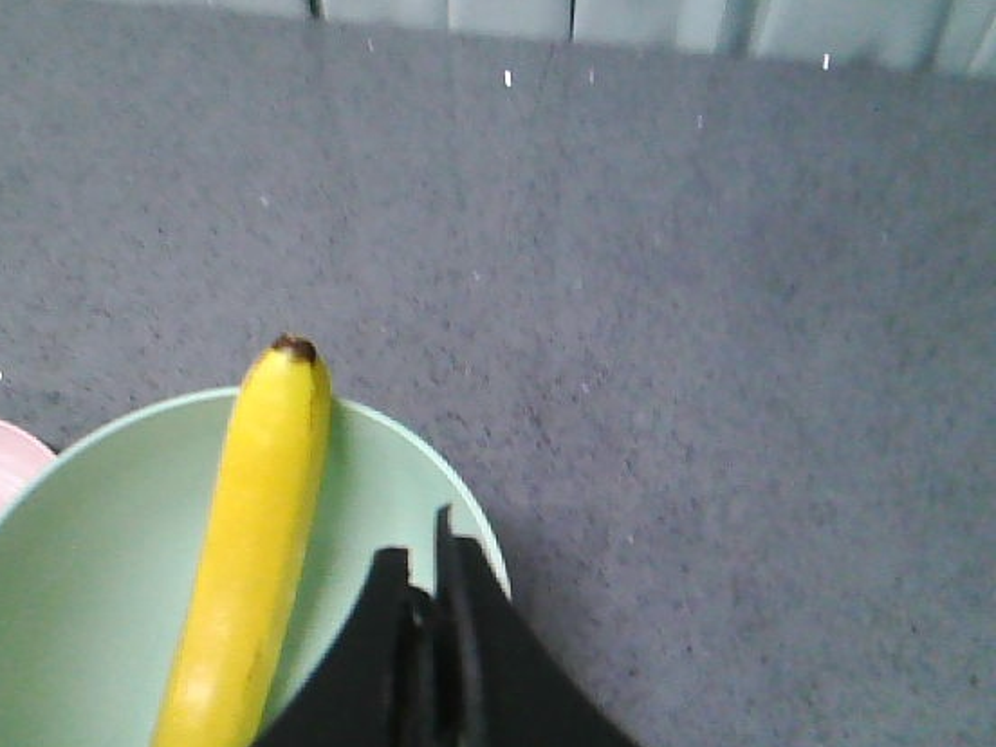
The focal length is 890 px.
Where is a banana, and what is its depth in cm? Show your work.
Location: (271, 461)
Edge pixels: (197, 573), (294, 596)
Size in pixels = sqrt((294 - 197)^2 + (596 - 573)^2) = 100 px
Actual size: about 3.7 cm
Distance = focal length * actual size / size in pixels = 890 * 3.7 / 100 = 32.9 cm
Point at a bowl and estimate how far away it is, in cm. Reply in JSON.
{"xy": [55, 641], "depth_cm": 35.1}
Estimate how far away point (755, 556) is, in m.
0.408
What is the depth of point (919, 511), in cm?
41.8
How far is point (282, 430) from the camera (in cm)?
32.4
